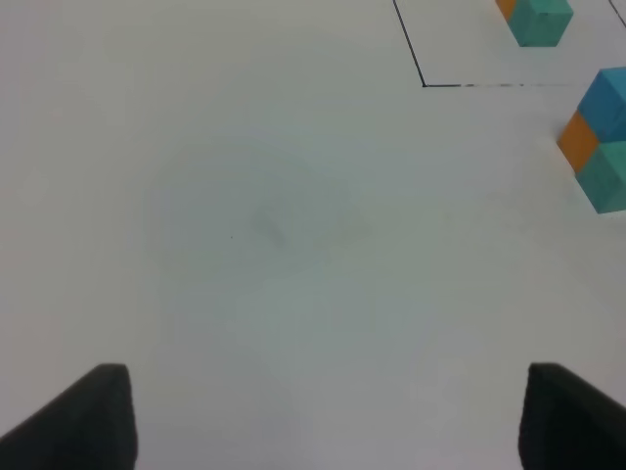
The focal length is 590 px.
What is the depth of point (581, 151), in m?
0.477
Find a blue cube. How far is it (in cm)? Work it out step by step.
Pixel: (603, 105)
Edges: (602, 70), (602, 141)
Size in pixels = 141 - 70 = 71 px
Real size ≈ 5.2 cm
Distance from the camera = focal length × real size / size in pixels = 590 × 5.2 / 71 = 43.2 cm
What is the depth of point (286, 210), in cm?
43.4
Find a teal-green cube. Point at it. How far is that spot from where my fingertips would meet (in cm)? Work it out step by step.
Where the fingertips would meet: pixel (334, 383), depth ≈ 12.4 cm
Teal-green cube: pixel (538, 22), depth ≈ 55.1 cm
Forward = object depth - fingertip depth = 55.1 - 12.4 = 42.7 cm
Right of the fingertips ≈ 19.9 cm
Down from the fingertips ≈ -22.9 cm
Distance = √(forward² + right² + down²) = √(42.7² + 19.9² + (-22.9)²) = 52.4 cm
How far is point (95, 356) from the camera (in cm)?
35.7
